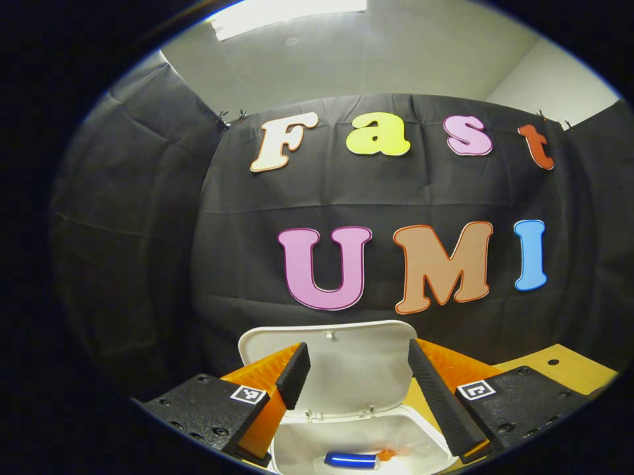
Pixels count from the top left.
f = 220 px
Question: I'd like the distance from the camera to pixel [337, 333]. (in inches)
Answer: 6.7 inches, roughly.

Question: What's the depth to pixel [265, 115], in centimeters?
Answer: Roughly 81.2 centimeters.

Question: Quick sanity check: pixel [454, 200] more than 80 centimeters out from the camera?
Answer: No.

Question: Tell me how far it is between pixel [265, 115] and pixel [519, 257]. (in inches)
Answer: I'd say 48.0 inches.

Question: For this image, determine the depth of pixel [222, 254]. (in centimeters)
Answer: Pixel [222, 254] sits about 72.9 centimeters away.

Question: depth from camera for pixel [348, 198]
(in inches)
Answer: Looks like 24.0 inches.

